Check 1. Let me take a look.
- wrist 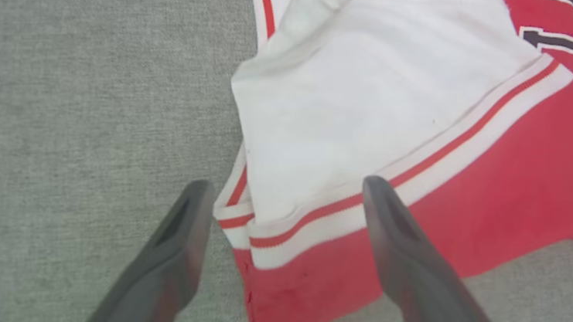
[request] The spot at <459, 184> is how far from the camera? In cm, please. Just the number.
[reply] 15.6
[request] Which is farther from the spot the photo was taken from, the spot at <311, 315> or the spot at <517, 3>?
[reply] spot at <517, 3>
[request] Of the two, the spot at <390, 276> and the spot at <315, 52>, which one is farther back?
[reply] spot at <315, 52>
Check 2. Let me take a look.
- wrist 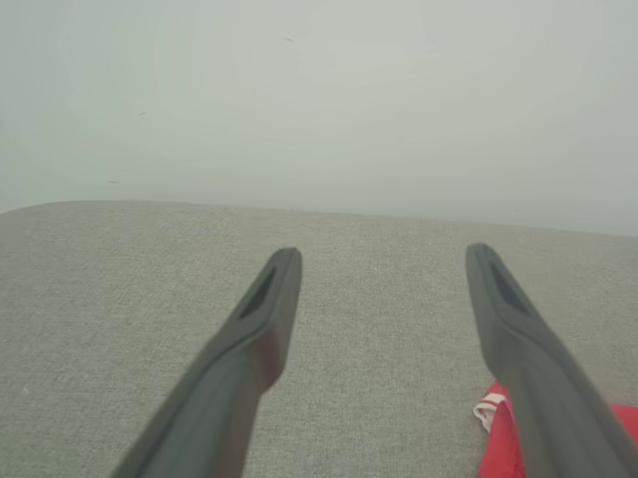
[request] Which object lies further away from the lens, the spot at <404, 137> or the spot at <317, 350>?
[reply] spot at <404, 137>
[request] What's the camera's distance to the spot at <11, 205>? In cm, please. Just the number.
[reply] 76.9
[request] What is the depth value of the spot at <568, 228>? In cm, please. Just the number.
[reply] 65.3
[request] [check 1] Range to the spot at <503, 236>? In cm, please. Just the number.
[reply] 16.1
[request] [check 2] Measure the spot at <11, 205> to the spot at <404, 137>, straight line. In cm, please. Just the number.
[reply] 65.0
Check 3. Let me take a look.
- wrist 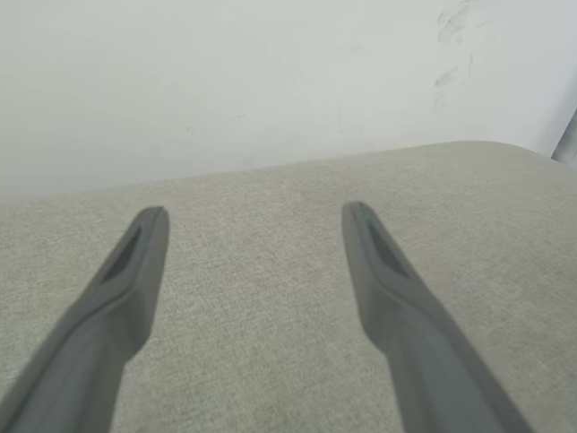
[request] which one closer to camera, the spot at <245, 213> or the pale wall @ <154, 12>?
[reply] spot at <245, 213>
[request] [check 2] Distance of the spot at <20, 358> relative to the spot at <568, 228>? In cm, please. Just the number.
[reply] 71.5
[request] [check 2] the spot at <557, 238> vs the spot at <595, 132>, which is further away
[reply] spot at <595, 132>
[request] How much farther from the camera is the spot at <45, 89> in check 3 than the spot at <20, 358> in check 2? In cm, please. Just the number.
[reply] 10.9
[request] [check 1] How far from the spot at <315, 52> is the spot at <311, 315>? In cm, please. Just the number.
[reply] 10.8
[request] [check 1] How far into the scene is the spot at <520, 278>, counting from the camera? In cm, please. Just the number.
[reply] 16.5
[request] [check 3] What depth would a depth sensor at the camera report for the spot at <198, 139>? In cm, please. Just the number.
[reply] 53.9
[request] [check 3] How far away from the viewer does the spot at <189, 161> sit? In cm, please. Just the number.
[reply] 54.9
